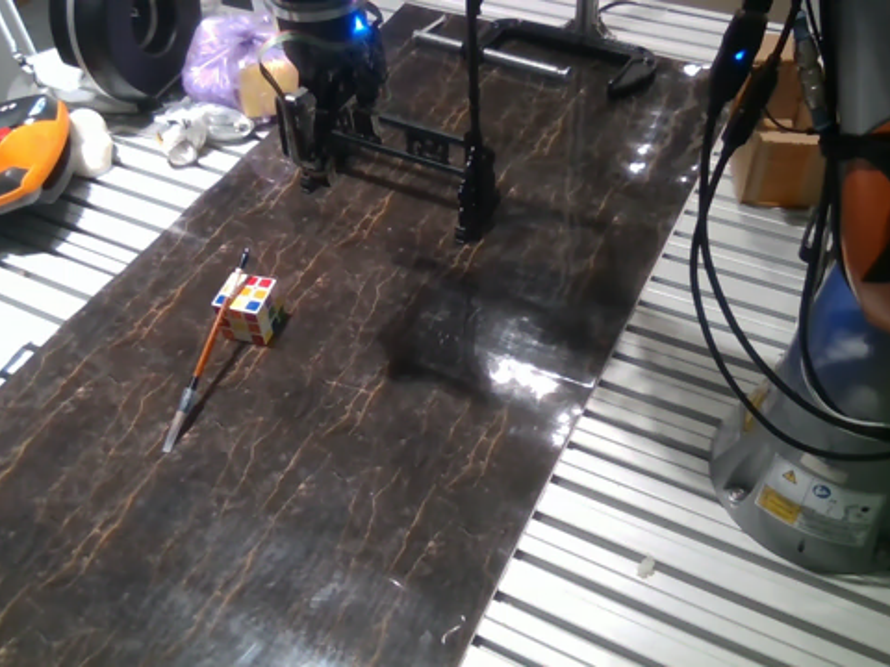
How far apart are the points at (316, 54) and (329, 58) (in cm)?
1.1
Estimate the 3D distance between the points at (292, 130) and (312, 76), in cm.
4.9
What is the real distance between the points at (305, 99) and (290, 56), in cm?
3.7
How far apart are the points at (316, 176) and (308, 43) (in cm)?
12.6
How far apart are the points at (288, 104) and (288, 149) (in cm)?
4.7
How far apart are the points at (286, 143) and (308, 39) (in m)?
0.094
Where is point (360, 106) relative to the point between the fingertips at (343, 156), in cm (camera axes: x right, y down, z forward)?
1.6, -5.0, 0.4
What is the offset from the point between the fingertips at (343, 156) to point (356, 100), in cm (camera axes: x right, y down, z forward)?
1.3, -5.5, 0.1
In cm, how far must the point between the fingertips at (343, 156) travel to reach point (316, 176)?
5.8
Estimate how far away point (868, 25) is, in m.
0.459
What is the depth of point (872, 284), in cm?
50.2
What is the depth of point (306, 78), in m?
0.731
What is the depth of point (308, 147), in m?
0.749
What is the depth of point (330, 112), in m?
0.755
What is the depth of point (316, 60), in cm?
71.5
